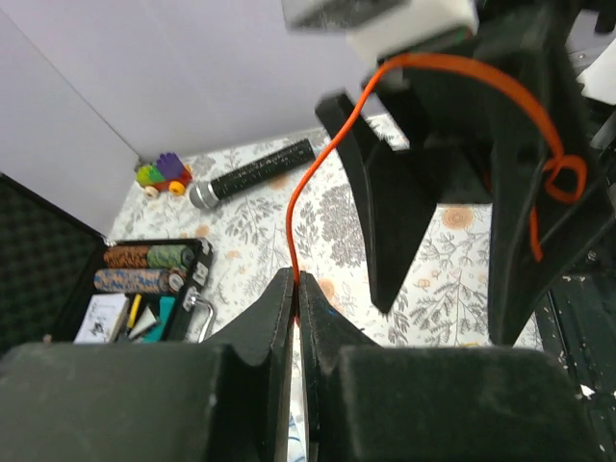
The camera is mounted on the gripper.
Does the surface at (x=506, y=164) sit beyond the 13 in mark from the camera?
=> No
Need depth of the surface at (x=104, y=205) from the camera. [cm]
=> Around 76.9 cm.
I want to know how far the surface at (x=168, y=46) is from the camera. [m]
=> Roughly 0.639 m from the viewpoint.
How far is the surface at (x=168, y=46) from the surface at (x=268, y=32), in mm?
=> Best guess: 177 mm.
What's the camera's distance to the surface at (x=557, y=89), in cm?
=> Depth: 13.2 cm.
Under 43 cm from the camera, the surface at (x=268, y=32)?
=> No
